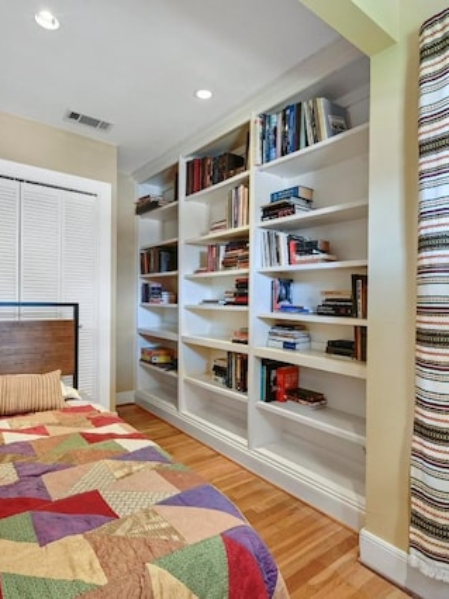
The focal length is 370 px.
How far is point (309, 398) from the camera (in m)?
2.293
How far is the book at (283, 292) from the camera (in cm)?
244.5
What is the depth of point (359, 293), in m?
1.903
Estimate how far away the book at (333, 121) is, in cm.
202.1
